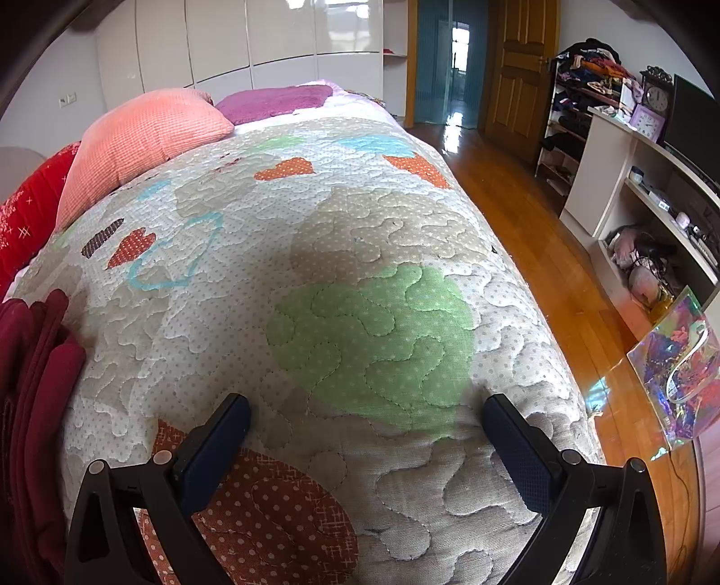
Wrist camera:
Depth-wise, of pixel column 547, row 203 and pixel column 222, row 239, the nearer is pixel column 222, row 239.
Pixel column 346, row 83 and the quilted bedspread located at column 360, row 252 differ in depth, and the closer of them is the quilted bedspread located at column 360, row 252.
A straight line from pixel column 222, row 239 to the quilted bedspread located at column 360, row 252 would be 10.0 centimeters long.
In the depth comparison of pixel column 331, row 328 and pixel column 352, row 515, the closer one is pixel column 352, row 515.
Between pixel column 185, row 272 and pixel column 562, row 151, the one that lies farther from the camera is pixel column 562, row 151.
